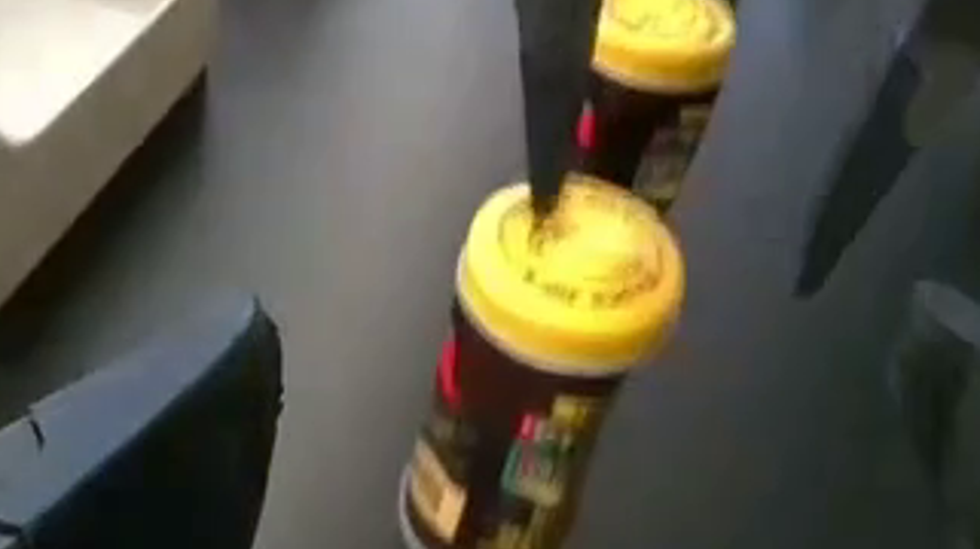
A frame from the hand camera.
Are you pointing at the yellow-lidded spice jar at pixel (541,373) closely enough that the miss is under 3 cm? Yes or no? no
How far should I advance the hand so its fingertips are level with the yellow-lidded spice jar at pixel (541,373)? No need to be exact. 3 in
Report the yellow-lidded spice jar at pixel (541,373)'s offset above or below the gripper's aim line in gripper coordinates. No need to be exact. 2 in down
